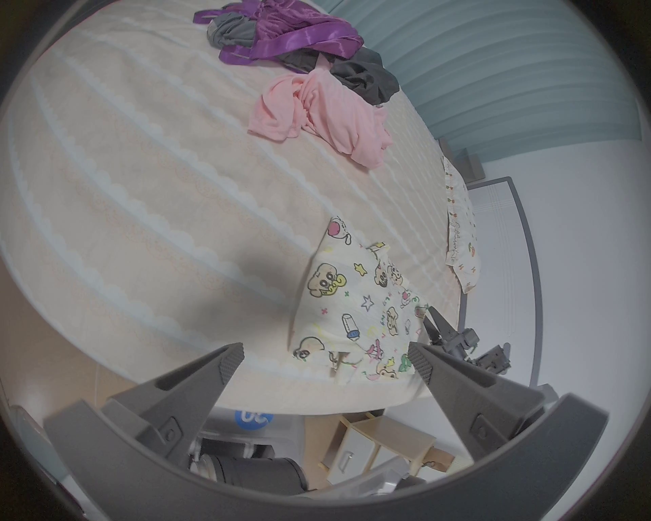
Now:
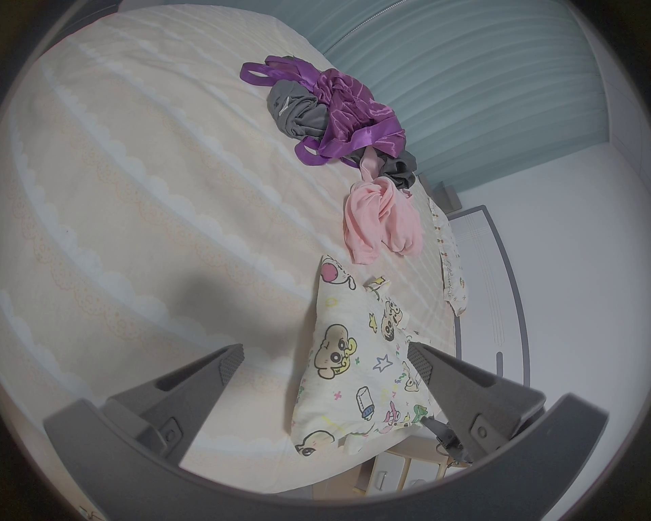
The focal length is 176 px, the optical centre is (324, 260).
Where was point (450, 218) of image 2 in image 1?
[469, 186]
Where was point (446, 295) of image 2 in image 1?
[448, 259]
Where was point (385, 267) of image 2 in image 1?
[318, 162]
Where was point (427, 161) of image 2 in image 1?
[446, 122]
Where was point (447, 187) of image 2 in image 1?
[470, 155]
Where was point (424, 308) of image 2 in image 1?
[400, 248]
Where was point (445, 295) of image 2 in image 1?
[447, 258]
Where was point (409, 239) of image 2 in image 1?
[351, 130]
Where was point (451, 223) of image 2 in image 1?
[469, 190]
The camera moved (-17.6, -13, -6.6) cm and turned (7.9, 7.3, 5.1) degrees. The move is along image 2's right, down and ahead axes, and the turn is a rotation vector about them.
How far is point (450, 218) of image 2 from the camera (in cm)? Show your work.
Match in image 1: (469, 186)
Lens distortion: too large to triangulate
Depth by eye: about 136.1 cm
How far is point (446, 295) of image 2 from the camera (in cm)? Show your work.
Match in image 1: (448, 259)
Lens distortion: too large to triangulate
Depth by eye: about 76.0 cm
